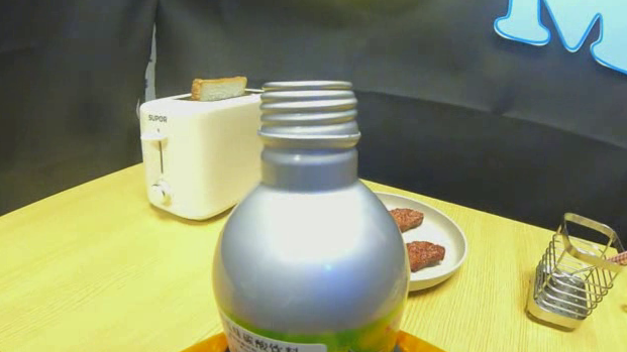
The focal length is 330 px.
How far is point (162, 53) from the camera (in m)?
0.90
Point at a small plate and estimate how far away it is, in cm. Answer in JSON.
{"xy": [437, 230], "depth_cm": 38.7}
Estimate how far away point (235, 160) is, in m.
0.45
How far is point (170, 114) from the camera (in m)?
0.38
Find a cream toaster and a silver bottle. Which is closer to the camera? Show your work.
Cream toaster: pixel (199, 134), depth ≈ 38.8 cm
Silver bottle: pixel (311, 255), depth ≈ 8.1 cm
Depths: 8.1 < 38.8
Answer: silver bottle
